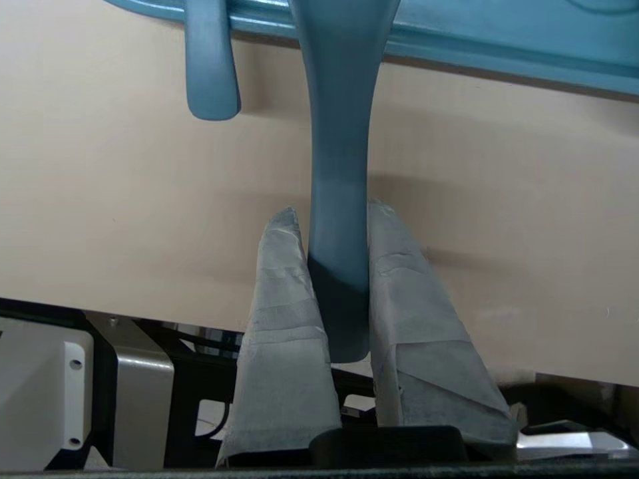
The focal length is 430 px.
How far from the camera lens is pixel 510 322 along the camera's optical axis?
285 mm

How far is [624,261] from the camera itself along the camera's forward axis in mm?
265

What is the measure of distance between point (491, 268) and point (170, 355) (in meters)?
0.271

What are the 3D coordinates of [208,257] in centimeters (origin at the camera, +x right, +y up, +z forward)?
(-6.7, -1.1, 25.5)

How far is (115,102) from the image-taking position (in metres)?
0.209

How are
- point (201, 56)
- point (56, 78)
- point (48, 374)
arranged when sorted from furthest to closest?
1. point (48, 374)
2. point (56, 78)
3. point (201, 56)

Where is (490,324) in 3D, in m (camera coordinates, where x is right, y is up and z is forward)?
(0.112, -0.056, 0.285)

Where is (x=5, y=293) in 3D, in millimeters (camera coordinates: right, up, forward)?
(-200, -35, 263)

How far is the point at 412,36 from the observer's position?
0.560 ft

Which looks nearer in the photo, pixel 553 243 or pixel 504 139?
pixel 504 139

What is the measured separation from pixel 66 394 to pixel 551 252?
406 mm

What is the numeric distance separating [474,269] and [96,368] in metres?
0.332

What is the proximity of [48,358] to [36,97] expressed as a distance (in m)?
0.235

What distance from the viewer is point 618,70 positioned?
170 mm

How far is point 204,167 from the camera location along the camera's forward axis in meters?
0.228

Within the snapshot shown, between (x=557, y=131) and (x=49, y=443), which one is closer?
(x=557, y=131)

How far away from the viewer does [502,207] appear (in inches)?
9.67

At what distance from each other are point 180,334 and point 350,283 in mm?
308

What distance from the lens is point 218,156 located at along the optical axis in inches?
8.88

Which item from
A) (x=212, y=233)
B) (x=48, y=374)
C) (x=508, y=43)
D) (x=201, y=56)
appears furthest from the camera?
(x=48, y=374)

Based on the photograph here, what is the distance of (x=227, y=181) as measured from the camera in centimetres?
23.3

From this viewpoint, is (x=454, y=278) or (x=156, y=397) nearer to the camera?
(x=454, y=278)
